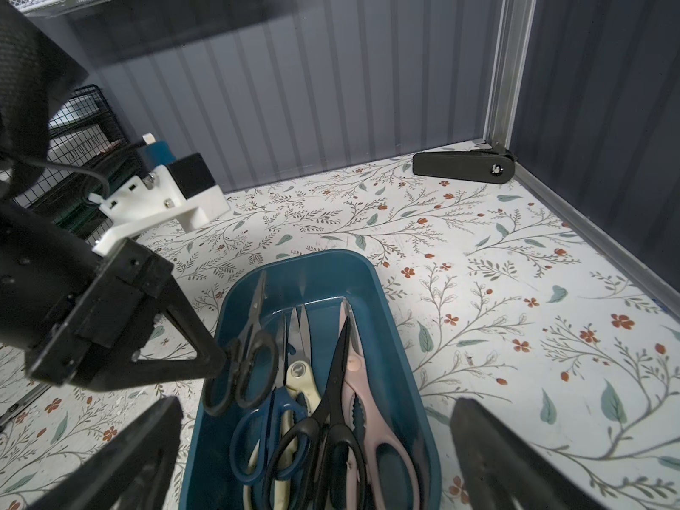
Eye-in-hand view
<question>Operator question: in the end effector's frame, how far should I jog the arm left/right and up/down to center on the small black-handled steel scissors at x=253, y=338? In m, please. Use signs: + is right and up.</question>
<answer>-0.049, -0.059</answer>
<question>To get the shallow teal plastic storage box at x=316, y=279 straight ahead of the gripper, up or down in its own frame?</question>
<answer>down</answer>
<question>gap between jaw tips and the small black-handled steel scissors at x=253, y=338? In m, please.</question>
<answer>0.123</answer>
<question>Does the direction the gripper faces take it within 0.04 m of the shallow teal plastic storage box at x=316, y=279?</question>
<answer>no</answer>
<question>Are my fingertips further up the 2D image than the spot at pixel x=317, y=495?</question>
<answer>yes</answer>
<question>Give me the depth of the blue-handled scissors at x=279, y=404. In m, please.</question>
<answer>0.259</answer>
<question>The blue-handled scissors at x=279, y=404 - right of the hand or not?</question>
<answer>no</answer>
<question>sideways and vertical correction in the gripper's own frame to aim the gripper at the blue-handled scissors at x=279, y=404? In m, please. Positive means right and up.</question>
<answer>-0.038, -0.145</answer>
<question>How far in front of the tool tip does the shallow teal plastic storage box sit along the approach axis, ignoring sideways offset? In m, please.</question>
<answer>0.229</answer>
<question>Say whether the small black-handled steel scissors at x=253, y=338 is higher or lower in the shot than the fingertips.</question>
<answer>higher</answer>
